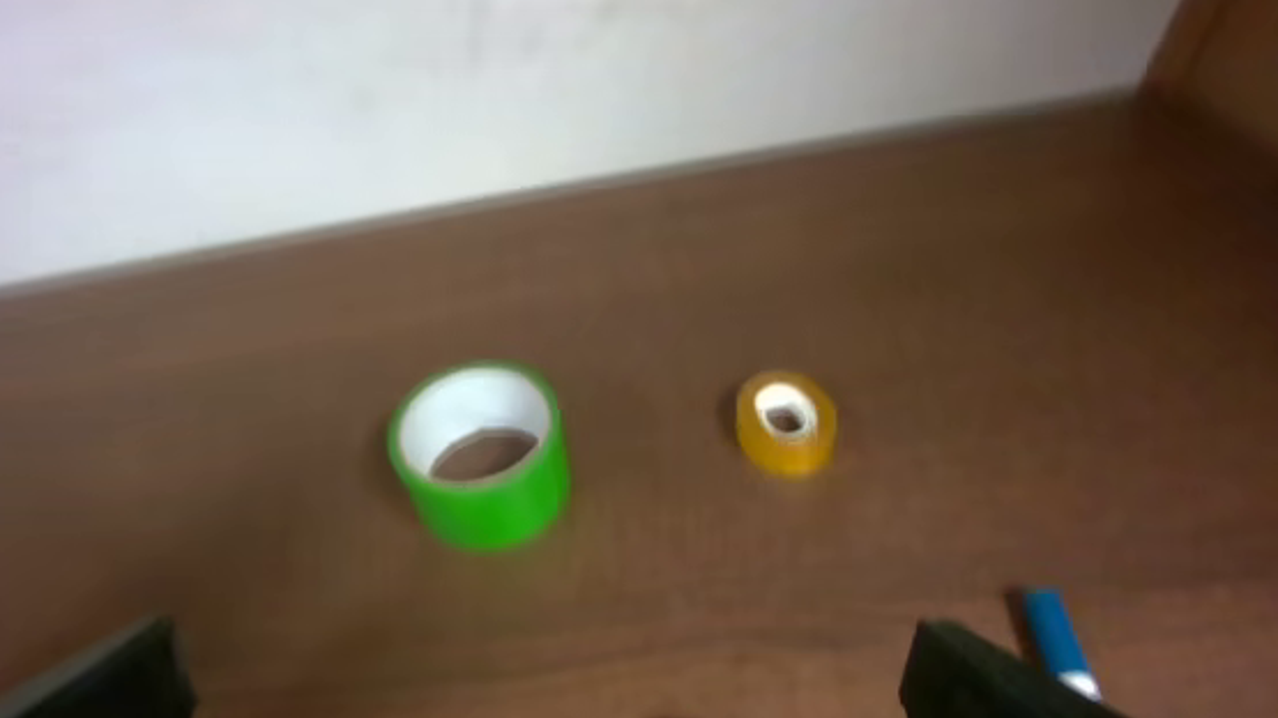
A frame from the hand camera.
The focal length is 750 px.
If the small yellow tape roll at pixel (784, 406) slid steadily leftward across the picture while the green tape roll at pixel (489, 512) stayed put, would their side-to-side gap shrink at first?
Yes
Would a person facing the camera see the small yellow tape roll at pixel (784, 406) to the left of the green tape roll at pixel (489, 512)?
Yes
